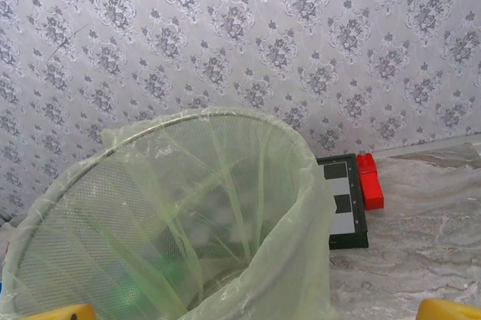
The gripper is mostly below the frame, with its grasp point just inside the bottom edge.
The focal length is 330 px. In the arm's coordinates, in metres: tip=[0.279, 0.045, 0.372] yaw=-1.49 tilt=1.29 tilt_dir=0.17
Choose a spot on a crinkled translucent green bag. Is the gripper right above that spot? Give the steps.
Crinkled translucent green bag: at (235, 203)
Where the gripper would land: below the image
Offset right in the image ≈ -0.082 m
Offset up in the image ≈ 0.267 m
Image right, in the arm's axes = (cos(yaw), sin(yaw)) = (cos(-1.49), sin(-1.49)) = (0.081, -0.997)
Image up, in the arm's axes = (-sin(yaw), cos(yaw)) = (0.997, 0.081)
Move = offset right × image right + offset up × image up = -0.082 × (0.081, -0.997) + 0.267 × (0.997, 0.081) = (0.260, 0.103) m
New position = tip + move = (0.279, 0.045) + (0.260, 0.103) = (0.539, 0.148) m
Distance to move = √(0.260² + 0.103²) = 0.280 m
Lined up (within 0.02 m)? 0.280 ≥ 0.02, so no
